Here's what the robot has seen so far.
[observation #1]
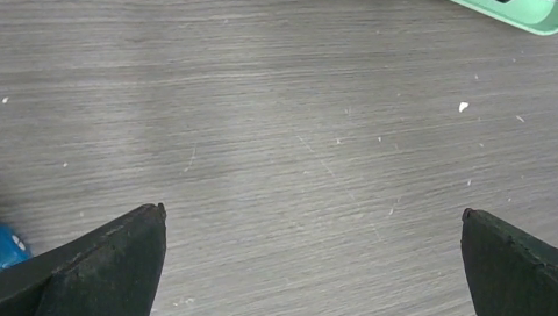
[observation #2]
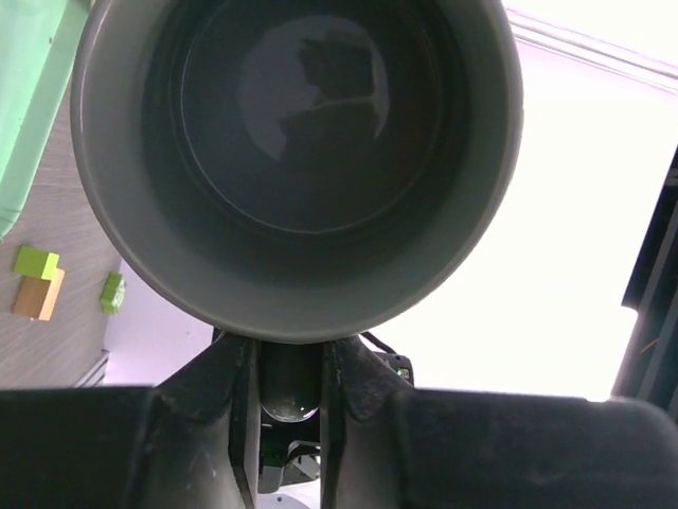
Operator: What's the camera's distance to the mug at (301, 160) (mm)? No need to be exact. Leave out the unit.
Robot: 141
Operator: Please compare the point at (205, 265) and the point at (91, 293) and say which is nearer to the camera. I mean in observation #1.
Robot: point at (91, 293)
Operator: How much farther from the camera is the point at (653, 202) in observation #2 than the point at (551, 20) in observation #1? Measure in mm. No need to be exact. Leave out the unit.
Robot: 488
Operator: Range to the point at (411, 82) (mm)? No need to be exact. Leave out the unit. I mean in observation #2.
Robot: 131
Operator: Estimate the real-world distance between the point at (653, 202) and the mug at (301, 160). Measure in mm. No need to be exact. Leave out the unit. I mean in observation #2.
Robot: 962
